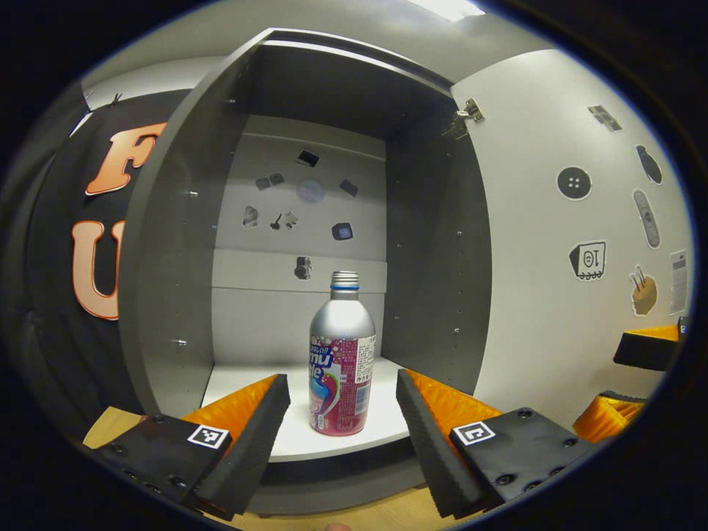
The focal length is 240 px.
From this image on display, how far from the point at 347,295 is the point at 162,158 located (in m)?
0.19

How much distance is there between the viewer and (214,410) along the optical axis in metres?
0.08

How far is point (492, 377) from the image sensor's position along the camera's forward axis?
0.734 ft

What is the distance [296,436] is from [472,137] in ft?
1.60

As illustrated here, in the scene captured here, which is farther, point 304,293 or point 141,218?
point 304,293

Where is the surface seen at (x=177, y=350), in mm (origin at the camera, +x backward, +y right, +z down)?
(-155, -157, 87)

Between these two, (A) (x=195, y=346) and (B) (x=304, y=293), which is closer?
(A) (x=195, y=346)

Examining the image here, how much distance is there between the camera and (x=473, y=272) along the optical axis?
0.29m

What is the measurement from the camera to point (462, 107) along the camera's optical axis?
0.892 ft

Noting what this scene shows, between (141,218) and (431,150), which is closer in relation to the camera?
(141,218)

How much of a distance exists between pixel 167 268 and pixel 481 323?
0.35 meters

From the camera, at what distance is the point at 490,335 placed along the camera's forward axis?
246 millimetres

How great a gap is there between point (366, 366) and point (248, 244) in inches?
12.44

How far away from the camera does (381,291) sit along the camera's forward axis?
0.48 meters

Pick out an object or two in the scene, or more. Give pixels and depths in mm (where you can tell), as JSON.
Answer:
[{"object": "open cabinet", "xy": [178, 243], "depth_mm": 169}, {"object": "white shelf", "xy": [377, 435], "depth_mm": 185}, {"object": "bottle", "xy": [341, 354], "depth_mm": 181}, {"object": "cabinet door", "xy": [577, 310]}]

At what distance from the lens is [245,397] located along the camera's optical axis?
0.10 m

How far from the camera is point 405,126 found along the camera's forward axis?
446 millimetres

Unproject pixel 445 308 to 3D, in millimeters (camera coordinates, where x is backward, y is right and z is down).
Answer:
(-335, 141, 74)
